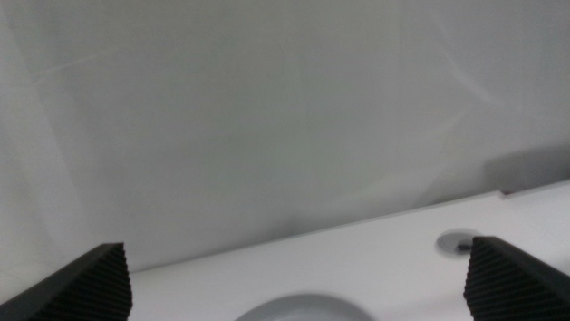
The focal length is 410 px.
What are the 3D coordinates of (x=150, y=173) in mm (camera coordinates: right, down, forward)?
(-192, 19, 590)

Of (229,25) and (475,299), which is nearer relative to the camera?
(475,299)

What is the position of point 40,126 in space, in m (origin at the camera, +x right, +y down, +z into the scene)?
(-0.323, -0.045, 0.545)

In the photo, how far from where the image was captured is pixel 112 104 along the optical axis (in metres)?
0.550

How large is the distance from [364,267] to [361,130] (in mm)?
206

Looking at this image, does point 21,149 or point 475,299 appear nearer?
point 475,299

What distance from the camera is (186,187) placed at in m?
0.605

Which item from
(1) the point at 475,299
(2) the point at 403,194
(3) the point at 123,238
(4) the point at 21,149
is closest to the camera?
(1) the point at 475,299

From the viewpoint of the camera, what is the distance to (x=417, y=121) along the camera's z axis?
2.076 feet

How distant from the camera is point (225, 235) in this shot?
641mm

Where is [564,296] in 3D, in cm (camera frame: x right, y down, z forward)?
(5.6, 2.7, 8.3)

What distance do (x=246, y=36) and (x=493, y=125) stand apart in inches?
16.37

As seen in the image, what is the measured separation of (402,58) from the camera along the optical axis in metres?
0.595

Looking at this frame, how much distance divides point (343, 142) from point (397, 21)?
18.7 cm

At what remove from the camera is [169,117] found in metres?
0.568

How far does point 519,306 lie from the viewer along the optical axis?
97 mm

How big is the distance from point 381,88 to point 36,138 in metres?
0.483

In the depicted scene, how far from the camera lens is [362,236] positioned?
0.596 meters

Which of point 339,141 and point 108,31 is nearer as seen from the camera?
point 108,31

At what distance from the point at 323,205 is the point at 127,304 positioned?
21.51 inches

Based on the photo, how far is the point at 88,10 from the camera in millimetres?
508

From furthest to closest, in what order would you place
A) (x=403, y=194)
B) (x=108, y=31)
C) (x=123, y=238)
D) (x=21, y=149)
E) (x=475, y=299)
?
1. (x=403, y=194)
2. (x=123, y=238)
3. (x=21, y=149)
4. (x=108, y=31)
5. (x=475, y=299)

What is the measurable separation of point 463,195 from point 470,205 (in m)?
0.074
